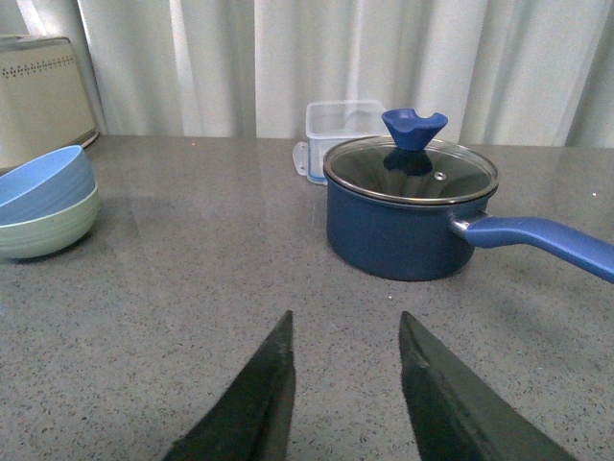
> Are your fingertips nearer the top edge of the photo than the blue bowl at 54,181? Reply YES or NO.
NO.
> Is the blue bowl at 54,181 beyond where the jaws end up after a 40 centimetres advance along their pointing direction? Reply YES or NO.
NO.
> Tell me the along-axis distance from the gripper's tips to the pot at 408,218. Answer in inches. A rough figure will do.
8
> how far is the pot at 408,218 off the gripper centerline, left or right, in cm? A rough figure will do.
right: 8
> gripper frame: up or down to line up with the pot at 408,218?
down
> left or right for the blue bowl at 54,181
left
